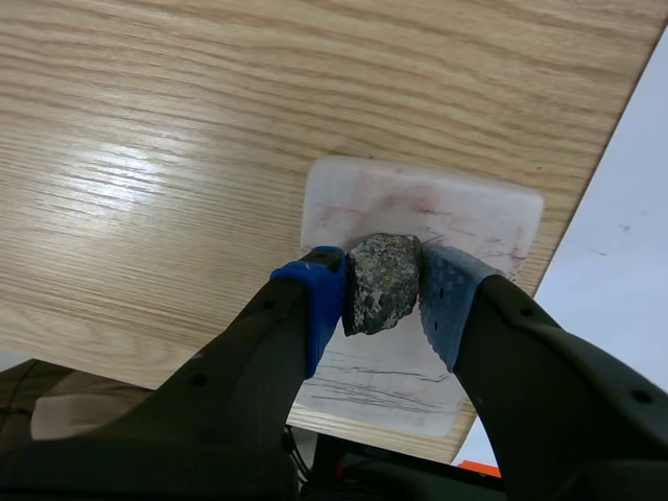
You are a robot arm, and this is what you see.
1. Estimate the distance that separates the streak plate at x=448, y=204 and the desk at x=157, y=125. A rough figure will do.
8 centimeters
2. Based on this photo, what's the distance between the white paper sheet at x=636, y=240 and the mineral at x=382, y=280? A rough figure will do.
7 centimeters
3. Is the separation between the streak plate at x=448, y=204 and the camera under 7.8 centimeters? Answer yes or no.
no
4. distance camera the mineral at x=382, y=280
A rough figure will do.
12 centimeters
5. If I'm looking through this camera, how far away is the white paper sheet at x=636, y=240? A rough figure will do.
11 centimeters
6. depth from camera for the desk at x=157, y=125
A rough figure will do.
12 centimeters
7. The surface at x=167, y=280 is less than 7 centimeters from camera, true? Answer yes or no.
no
